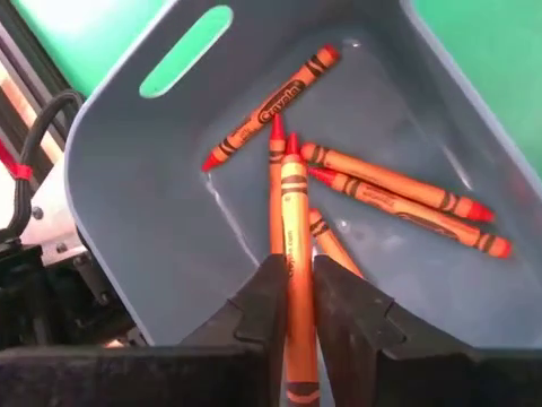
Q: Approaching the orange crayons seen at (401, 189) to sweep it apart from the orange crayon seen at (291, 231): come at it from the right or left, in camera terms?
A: left
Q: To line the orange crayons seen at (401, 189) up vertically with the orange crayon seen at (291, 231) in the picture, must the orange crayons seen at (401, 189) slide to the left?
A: yes
